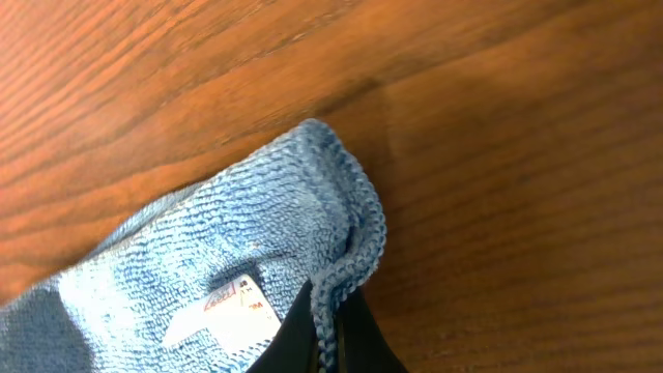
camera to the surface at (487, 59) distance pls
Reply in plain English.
Depth: 8.4cm.
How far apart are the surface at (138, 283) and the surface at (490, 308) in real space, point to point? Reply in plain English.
~12.7cm
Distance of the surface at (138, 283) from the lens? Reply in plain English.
Its depth is about 13.3cm.
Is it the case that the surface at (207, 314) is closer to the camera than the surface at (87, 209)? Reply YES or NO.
YES
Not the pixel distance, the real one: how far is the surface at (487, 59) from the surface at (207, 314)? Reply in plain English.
It comes to 12.1cm.
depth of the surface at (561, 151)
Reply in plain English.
Maybe 7.7cm.
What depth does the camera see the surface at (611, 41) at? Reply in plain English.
The surface at (611, 41) sits about 7.4cm away.
